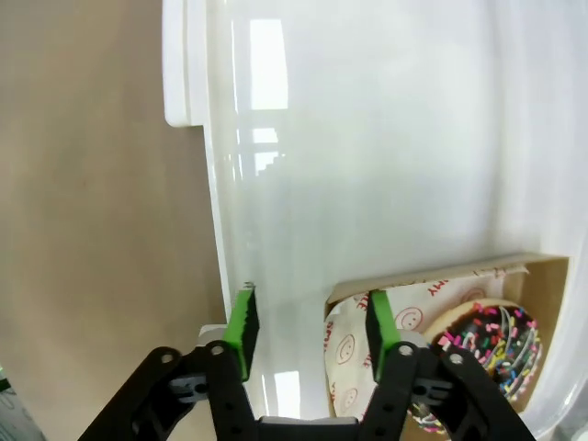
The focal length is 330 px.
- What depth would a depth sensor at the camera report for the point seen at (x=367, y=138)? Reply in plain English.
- Looks like 6.0 inches.
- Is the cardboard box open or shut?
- The cardboard box is open.
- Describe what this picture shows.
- A gripper with green-tipped fingers is above a shiny white container holding a cardboard box lined with printed paper, with a dark-frosted donut covered in colorful sprinkles inside.
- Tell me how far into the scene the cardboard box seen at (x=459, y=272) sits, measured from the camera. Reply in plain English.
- That's 6.4 inches.
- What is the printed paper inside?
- a cardboard box
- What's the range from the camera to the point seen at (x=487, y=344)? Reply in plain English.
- It's roughly 6.0 inches from the lens.
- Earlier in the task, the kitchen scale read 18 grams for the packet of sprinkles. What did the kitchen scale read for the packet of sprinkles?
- The scale read 18 grams.
